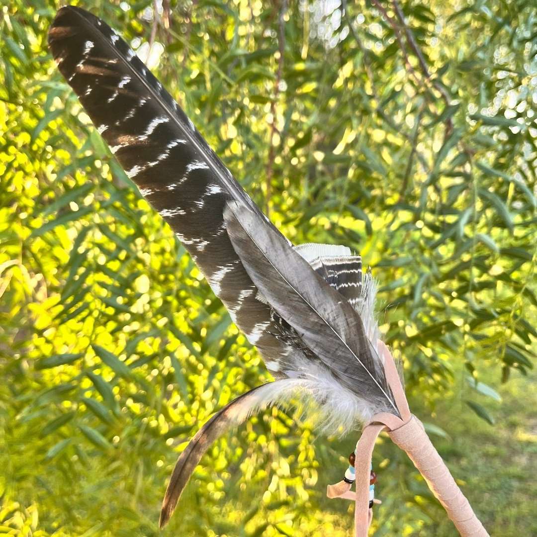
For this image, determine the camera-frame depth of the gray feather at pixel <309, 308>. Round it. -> 45 cm.
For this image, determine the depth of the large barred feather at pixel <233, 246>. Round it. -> 45 cm.
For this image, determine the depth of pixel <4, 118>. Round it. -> 67 cm.
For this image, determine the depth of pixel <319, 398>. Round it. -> 46 cm.
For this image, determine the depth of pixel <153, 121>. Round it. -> 45 cm.
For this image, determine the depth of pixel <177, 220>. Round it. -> 46 cm.
